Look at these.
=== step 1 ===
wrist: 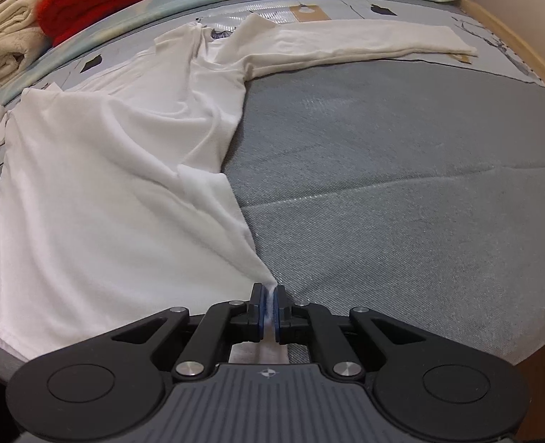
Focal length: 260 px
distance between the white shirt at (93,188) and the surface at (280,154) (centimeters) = 17.6
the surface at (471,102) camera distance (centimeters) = 24.8
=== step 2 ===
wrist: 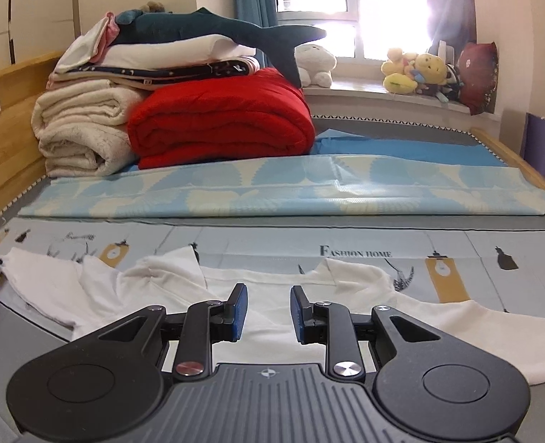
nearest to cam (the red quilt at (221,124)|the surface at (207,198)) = surface at (207,198)
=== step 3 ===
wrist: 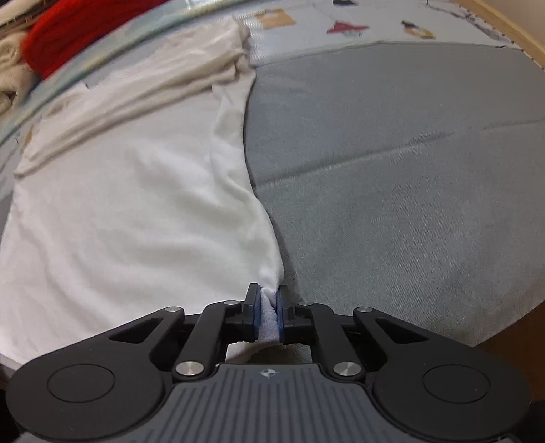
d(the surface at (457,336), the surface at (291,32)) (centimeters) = 45.2
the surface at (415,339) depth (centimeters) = 6.7
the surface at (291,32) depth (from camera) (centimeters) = 35.6
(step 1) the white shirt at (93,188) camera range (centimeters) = 20.9
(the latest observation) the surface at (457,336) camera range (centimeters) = 14.5
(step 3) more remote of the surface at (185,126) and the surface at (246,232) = surface at (185,126)
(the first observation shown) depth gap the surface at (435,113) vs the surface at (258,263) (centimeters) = 6.6
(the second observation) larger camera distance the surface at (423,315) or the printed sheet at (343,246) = printed sheet at (343,246)
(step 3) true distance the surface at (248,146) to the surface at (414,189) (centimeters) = 15.5
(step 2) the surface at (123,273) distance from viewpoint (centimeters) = 40.3
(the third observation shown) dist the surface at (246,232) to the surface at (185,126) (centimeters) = 15.6
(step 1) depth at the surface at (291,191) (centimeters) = 20.4
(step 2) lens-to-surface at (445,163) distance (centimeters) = 70.1
